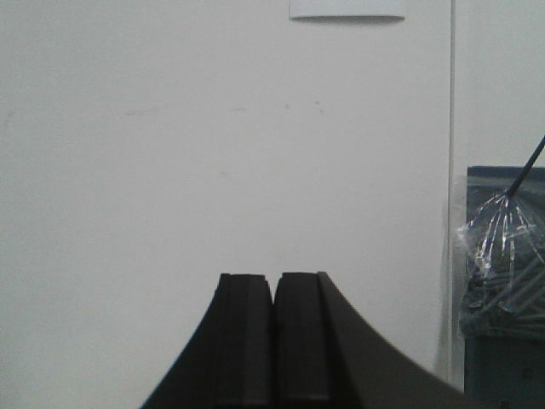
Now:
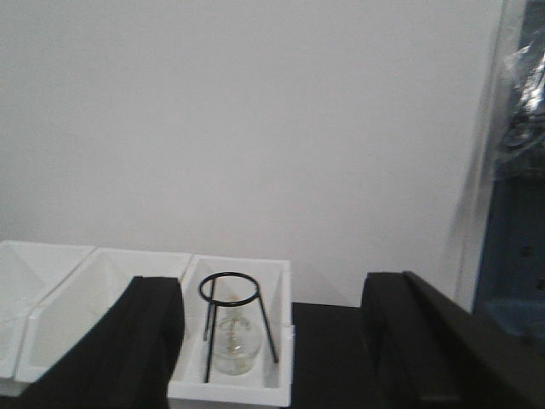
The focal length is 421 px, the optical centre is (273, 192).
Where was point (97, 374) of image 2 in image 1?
on the gripper
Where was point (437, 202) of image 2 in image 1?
[416, 356]
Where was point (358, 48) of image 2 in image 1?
[333, 219]
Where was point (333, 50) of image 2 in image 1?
[312, 220]
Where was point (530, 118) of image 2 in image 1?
[484, 282]
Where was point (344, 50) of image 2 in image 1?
[321, 220]
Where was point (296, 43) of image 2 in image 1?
[281, 214]
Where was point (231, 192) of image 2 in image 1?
hidden
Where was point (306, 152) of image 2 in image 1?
hidden
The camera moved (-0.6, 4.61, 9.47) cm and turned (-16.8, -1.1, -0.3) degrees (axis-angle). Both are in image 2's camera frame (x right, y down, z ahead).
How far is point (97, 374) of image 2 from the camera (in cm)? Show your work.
Match in image 1: it moves with the camera, so can't triangulate
Estimated depth ~ 7.4 cm
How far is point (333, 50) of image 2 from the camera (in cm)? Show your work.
Match in image 1: (312, 220)
Lens distortion: small
Without the rotation = (312, 220) rotated by (16.8, 1.1, 0.3) degrees = (321, 95)
Shift in y = 95 - 50 = 45 px
Pixels from centre = 95 - 192 = -97 px
Depth = (focal length * move down - pixels from centre * move ahead) / shift = (421 * 4.61 - (-97) * 9.47) / 45 = (1940.81 - (-918.59)) / 45 = 2859.4 / 45 = 63.5 cm
